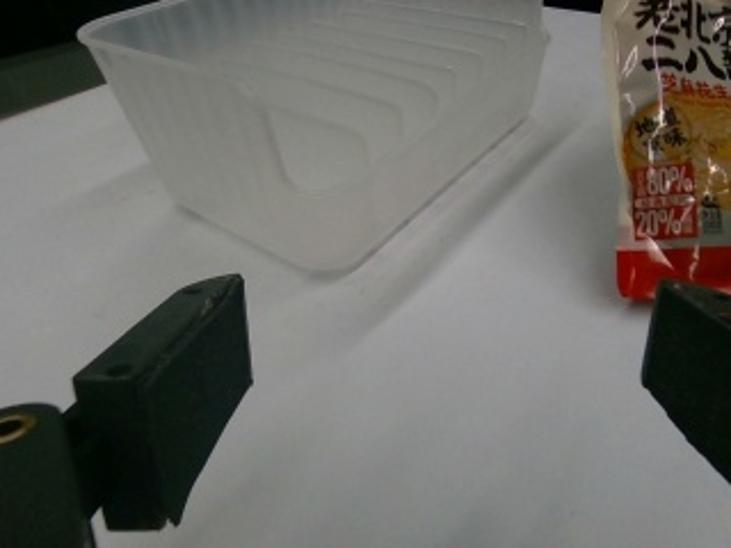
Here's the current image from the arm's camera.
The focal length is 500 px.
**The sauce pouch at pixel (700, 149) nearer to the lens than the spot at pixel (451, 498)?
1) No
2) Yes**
1

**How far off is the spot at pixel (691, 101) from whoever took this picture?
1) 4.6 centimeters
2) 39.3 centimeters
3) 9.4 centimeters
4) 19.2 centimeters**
4

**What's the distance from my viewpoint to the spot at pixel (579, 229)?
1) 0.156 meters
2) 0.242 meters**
2

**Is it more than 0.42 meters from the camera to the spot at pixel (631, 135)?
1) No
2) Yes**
1

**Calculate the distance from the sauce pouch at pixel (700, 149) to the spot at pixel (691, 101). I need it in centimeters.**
2.0 centimeters

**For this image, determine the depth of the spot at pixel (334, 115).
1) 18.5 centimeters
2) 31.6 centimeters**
2

